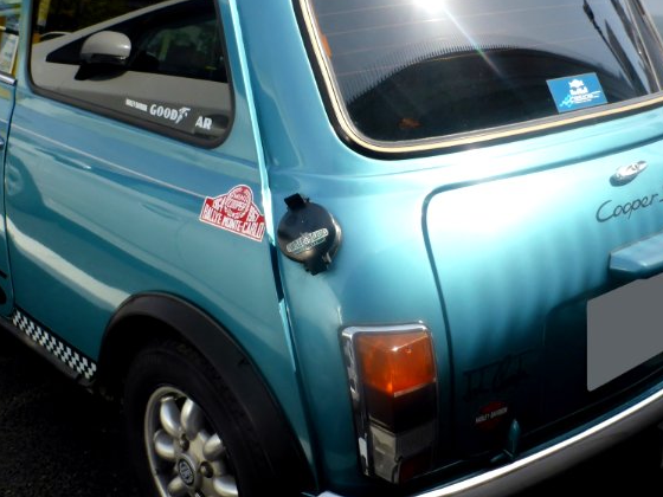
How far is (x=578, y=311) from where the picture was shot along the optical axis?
2.08m

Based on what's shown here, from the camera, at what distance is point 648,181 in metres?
2.27

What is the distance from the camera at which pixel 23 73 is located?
9.00ft

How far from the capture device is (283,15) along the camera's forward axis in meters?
2.02

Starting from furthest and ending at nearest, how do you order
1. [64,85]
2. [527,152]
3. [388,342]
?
[64,85]
[527,152]
[388,342]

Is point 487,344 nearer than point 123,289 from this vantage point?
Yes

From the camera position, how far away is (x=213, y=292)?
6.82ft

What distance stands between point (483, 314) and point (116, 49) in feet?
3.95

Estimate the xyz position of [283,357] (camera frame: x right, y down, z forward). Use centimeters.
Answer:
(-10, 23, 193)

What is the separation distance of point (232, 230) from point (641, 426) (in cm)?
109

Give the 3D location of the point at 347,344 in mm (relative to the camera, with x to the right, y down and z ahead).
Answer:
(31, 191, 1828)

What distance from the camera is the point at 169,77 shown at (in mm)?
2304

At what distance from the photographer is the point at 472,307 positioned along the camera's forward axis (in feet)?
6.28

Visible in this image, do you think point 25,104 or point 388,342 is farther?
point 25,104

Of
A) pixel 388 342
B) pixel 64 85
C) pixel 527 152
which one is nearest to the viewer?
pixel 388 342

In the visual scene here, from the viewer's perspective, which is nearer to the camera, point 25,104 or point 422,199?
point 422,199

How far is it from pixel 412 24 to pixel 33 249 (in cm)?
133

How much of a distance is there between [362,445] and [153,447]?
781 millimetres

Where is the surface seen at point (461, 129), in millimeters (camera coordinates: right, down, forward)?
(301, -277, 2132)

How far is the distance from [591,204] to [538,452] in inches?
22.8

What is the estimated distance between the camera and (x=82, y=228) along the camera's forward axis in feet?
8.08

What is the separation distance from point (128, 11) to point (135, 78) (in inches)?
7.9

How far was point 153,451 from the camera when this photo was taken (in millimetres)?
2439
